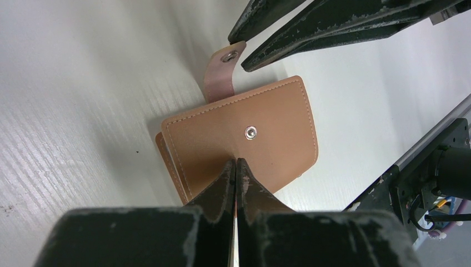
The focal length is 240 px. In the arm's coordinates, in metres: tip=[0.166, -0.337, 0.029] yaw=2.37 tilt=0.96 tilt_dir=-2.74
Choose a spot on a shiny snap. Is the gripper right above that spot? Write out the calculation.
Shiny snap: pixel (250, 130)
Spot straight below the gripper: (221, 160)
Gap right in the image ≈ 0.012 m
Gap up in the image ≈ 0.020 m
Image right, in the arm's axes = (cos(yaw), sin(yaw)) = (cos(2.37), sin(2.37)) = (-0.717, 0.697)
Image up, in the arm's axes = (-sin(yaw), cos(yaw)) = (-0.697, -0.717)
Move = gap right * image right + gap up * image up = 0.012 * (-0.717, 0.697) + 0.020 * (-0.697, -0.717) = (-0.023, -0.006) m
Target = tip + move = (0.166, -0.337) + (-0.023, -0.006) = (0.143, -0.343) m
Distance to move = sqrt((-0.023)^2 + (-0.006)^2) = 0.024 m
Lined up (within 0.02 m)? 0.024 >= 0.02, so no
